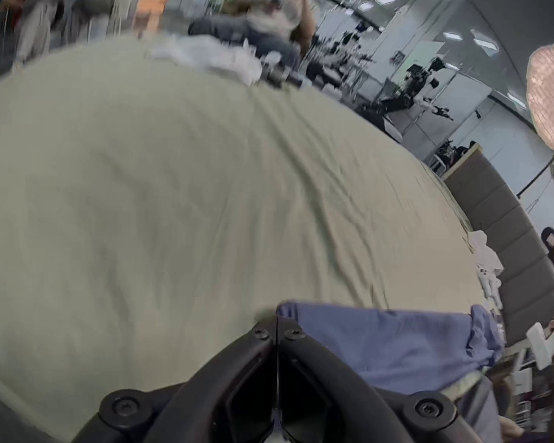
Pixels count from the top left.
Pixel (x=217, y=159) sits 28 centimeters from the camera.
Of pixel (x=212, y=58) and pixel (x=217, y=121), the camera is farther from pixel (x=212, y=58).
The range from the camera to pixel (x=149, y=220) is 19 centimeters.
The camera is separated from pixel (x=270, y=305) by 19 centimeters.
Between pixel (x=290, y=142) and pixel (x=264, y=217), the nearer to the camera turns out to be pixel (x=264, y=217).
